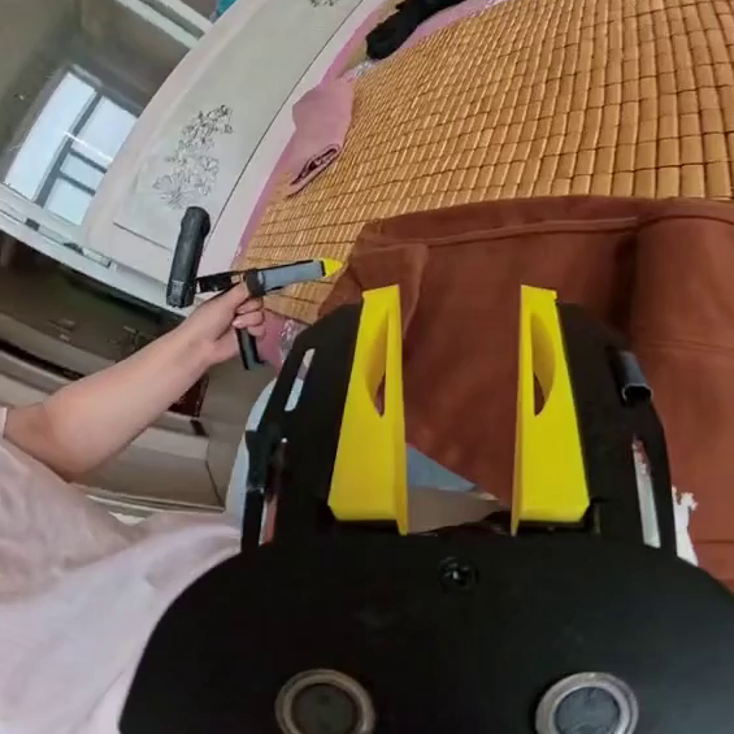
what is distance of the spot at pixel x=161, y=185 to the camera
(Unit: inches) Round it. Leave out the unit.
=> 35
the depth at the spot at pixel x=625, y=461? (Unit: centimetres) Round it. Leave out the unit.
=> 6
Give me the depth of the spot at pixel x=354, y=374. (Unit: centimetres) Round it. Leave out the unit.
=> 9
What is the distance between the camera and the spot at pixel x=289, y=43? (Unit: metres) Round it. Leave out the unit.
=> 0.91
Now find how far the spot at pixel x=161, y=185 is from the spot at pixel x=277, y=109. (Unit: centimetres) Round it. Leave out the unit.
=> 43
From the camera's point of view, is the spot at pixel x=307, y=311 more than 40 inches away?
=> no
